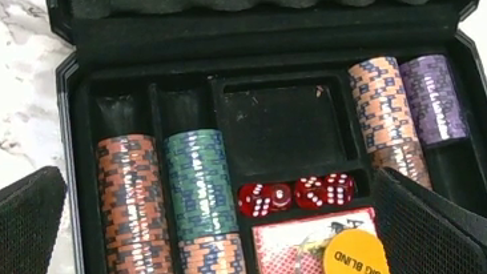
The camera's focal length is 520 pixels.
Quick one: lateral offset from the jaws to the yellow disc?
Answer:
Right: 0.083 meters
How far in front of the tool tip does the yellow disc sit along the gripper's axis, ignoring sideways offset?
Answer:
0.060 meters
